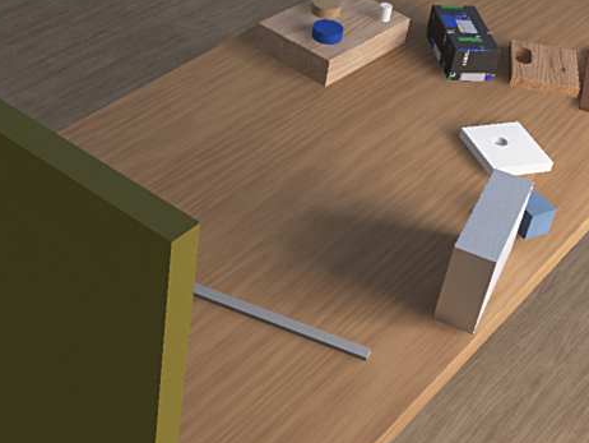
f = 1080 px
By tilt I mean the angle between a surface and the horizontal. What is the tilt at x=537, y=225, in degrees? 90 degrees
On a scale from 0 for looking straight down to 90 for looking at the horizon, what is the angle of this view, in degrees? 51 degrees
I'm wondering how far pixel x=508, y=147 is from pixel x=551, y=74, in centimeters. 20.7 cm
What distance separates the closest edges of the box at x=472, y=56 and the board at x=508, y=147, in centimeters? 11.6 cm
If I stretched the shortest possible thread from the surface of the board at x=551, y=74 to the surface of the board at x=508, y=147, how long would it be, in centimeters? 11.0 cm
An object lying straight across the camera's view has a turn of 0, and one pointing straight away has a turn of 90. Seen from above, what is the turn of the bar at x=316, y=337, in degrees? 21 degrees
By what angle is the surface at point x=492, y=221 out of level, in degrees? 0 degrees
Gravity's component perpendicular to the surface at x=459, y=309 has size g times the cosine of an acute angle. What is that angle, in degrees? 90 degrees
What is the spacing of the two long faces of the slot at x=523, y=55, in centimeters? 2.4 cm
